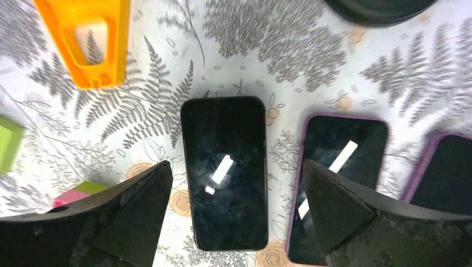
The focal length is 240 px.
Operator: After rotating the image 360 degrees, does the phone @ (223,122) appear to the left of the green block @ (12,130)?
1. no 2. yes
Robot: 1
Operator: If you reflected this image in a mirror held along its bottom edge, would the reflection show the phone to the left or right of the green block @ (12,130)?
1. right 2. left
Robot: 1
